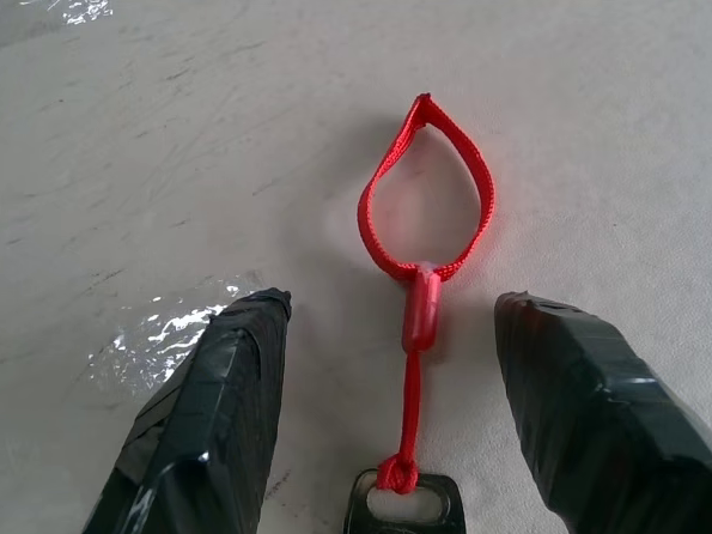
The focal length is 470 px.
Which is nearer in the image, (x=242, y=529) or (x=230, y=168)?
(x=242, y=529)

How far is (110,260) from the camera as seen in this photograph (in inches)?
4.63

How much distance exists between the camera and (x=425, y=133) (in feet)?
0.41

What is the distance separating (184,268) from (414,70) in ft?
0.27

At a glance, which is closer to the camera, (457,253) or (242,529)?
(242,529)

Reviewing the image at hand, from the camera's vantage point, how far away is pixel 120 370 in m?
0.11

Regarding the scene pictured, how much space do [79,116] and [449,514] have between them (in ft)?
0.47

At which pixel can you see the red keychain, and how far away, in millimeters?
(426, 244), 113 millimeters

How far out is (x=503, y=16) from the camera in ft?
0.46

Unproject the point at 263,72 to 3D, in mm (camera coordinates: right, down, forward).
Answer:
(-27, -58, 139)

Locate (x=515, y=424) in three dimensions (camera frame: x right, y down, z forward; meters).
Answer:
(0.032, 0.031, 0.095)

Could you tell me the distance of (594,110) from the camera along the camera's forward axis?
12.5cm

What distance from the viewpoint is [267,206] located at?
12.1 centimetres

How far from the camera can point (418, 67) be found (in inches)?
5.25

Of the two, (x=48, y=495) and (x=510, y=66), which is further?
(x=510, y=66)

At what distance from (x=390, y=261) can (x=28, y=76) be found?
0.13m

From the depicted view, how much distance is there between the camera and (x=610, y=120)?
12.4 cm

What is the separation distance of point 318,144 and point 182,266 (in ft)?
0.16
